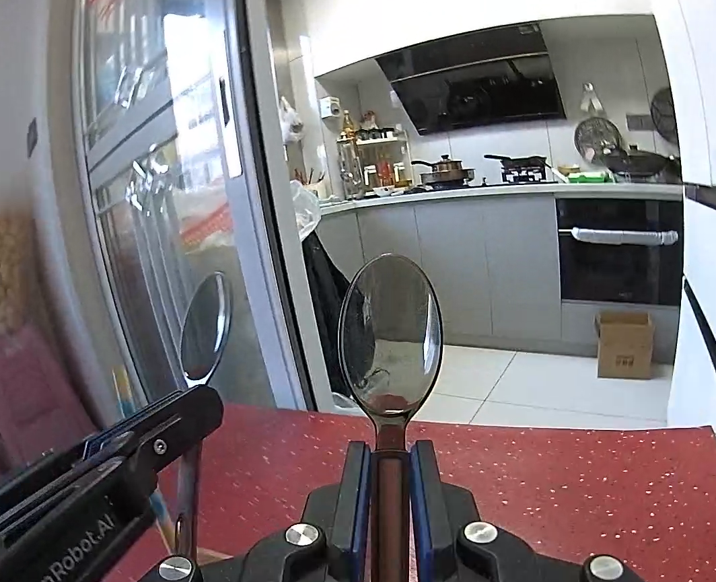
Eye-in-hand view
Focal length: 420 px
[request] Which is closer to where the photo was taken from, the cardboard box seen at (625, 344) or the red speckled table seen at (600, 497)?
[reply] The red speckled table is nearer.
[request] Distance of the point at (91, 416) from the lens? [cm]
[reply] 124.3 centimeters.
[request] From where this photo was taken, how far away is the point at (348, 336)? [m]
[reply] Maybe 0.133 meters.
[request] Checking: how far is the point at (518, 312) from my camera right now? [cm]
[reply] 183.1 centimeters.
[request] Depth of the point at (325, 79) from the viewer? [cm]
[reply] The point at (325, 79) sits about 230.6 centimeters away.
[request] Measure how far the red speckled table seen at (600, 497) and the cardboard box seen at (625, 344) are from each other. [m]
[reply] Looks like 1.383 meters.
